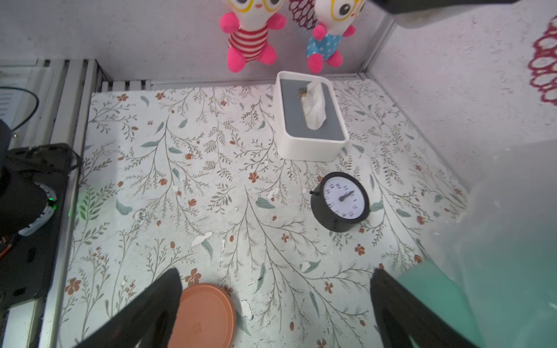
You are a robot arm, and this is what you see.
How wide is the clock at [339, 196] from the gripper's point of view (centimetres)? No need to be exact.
about 10 cm
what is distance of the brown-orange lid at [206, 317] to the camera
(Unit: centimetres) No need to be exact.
about 22 cm
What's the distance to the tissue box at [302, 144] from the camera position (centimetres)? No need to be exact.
about 34 cm
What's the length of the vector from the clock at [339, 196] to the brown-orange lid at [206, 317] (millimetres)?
about 240 mm
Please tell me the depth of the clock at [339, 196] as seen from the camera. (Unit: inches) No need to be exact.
about 13 in
